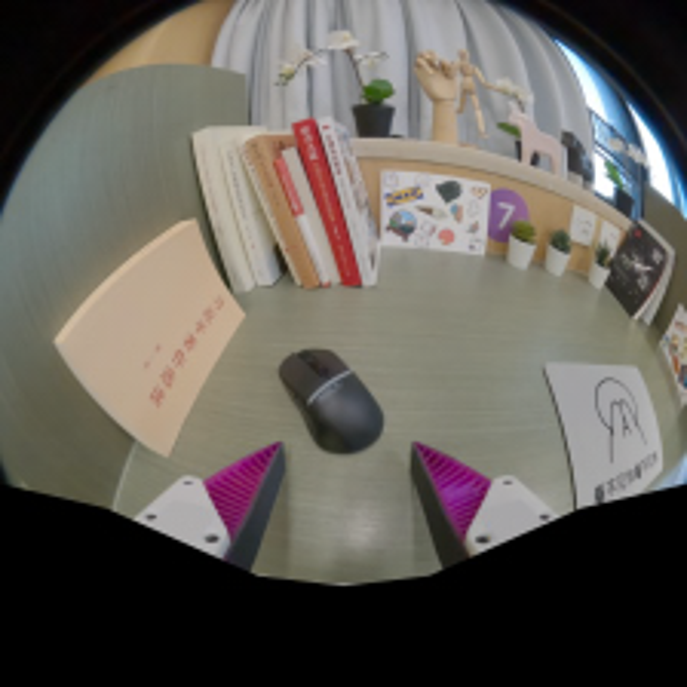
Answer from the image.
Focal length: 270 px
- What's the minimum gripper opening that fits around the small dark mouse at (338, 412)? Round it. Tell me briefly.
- I'd say 5 cm.
